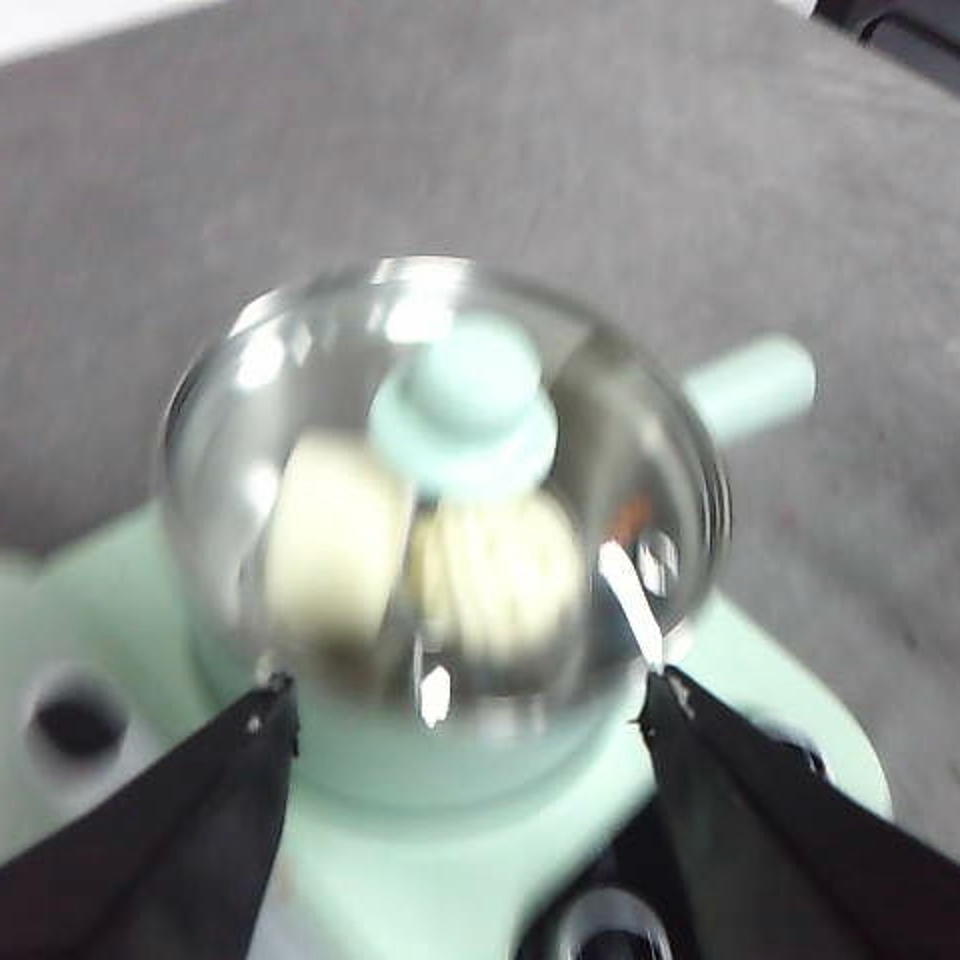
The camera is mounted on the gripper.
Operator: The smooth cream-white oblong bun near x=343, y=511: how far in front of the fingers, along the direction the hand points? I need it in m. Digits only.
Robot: 0.131
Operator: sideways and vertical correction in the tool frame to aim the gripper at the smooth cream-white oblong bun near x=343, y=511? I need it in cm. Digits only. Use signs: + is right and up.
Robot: -3.9, -2.9
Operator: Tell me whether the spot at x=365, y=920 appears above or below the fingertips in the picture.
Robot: below
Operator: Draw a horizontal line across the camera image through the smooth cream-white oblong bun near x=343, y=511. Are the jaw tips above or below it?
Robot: below
